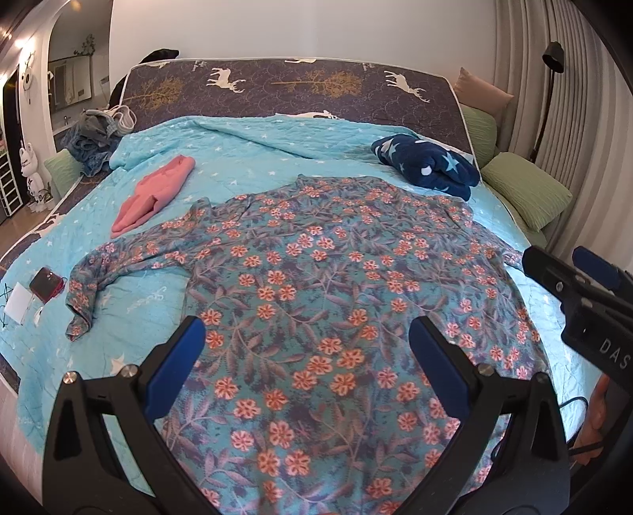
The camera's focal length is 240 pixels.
Estimate the true distance between the spot at pixel 318,432 and the spot at pixel 388,127. Tell me briefly.
They're about 107.8 cm apart.
How far off is the spot at pixel 383,257 from whoever took this picture? Tell me briefly.
Approximately 29.4 cm.
Is the spot at pixel 408,89 located more distant from the camera compared to the spot at pixel 376,159? Answer yes or no.
Yes
Tell me the distance from the viewpoint to the spot at pixel 318,432. Tell me briefly.
Looks like 13.7 cm.
